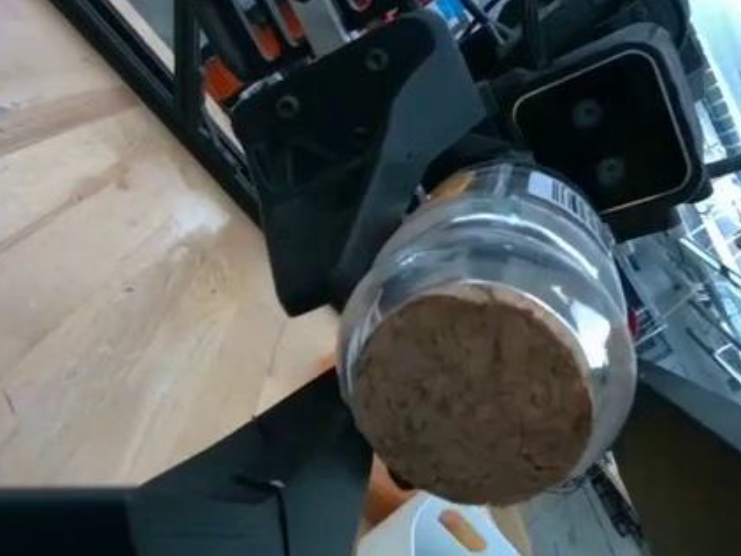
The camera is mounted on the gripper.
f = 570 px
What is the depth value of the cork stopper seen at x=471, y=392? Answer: 7.5 cm
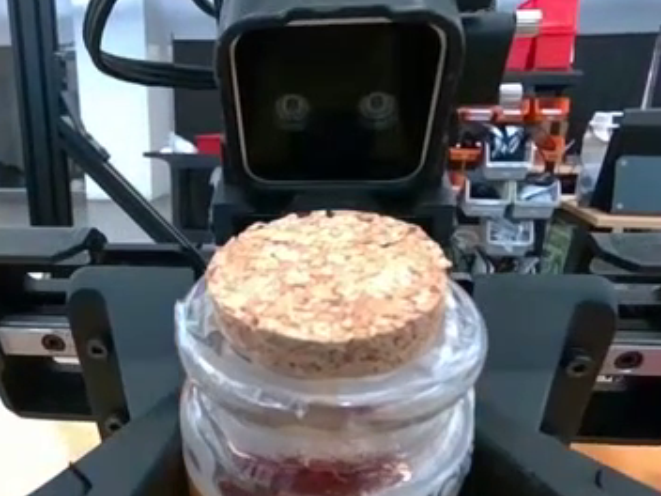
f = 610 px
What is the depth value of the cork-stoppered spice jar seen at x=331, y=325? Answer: 7.0 cm
